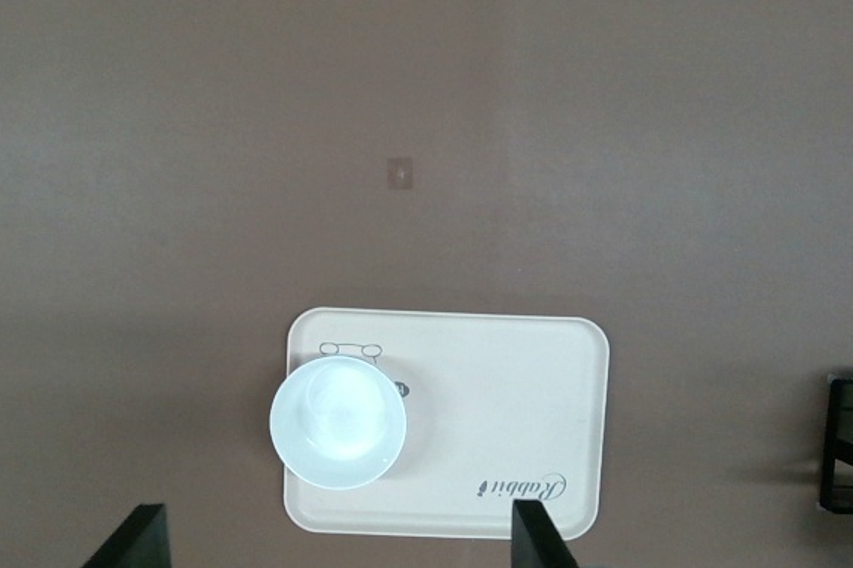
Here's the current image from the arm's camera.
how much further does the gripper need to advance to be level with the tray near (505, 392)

39.2 centimeters.

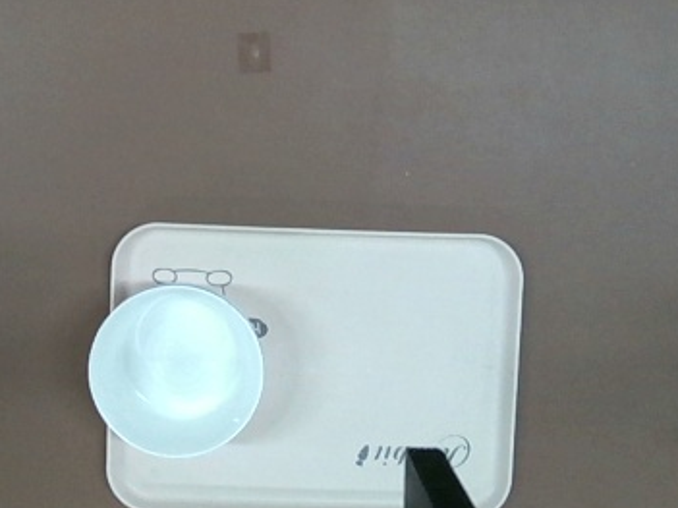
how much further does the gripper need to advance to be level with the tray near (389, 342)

39.5 centimeters.

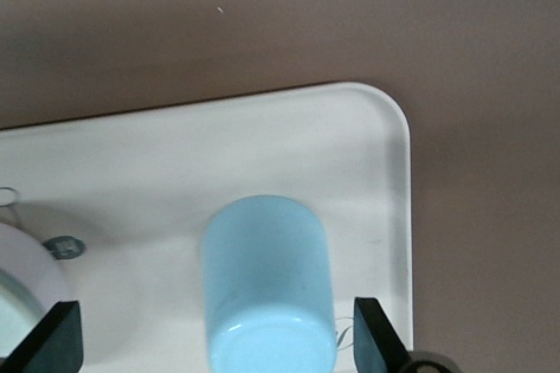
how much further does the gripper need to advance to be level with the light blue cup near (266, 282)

4.1 centimeters.

